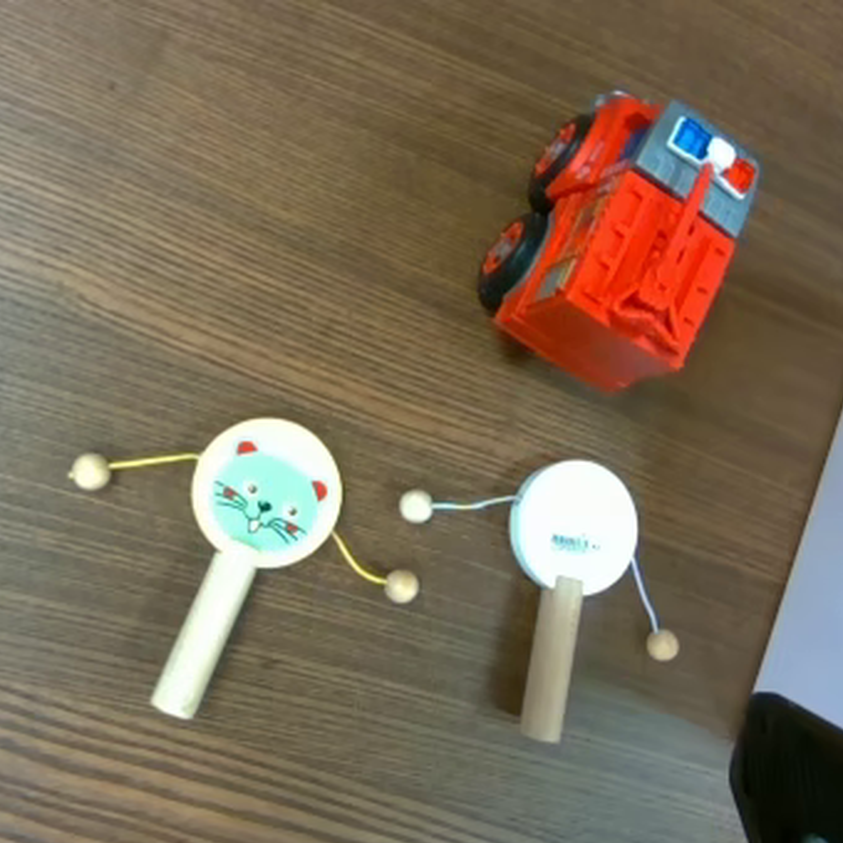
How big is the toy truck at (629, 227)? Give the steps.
True span: about 8.6 cm
Opposite edges: (553, 364), (693, 112)
Span in the image = sqrt((693 - 553)^2 + (364 - 112)^2) = 288 px
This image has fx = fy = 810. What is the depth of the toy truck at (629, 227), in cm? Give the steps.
Distance from the camera = focal length * true span / span in the image = 810 * 8.6 / 288 = 24.2 cm
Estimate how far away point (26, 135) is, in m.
0.262
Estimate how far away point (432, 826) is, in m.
0.289
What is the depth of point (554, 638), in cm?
28.7
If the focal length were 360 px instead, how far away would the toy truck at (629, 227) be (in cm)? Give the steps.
Distance from the camera = focal length * true span / span in the image = 360 * 8.6 / 288 = 10.8 cm
